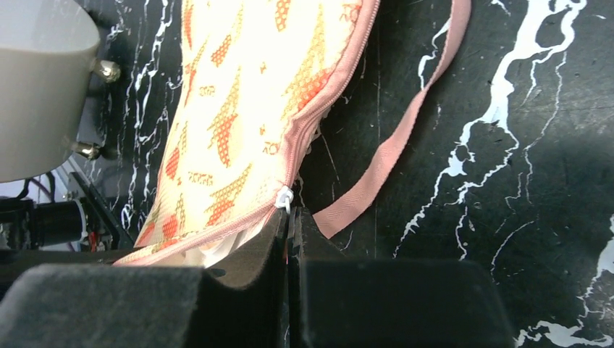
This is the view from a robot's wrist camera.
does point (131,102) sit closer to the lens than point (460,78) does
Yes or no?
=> No.
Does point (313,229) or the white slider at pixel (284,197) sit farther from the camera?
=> The white slider at pixel (284,197).
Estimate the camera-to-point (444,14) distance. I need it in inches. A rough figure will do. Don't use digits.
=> Six inches.
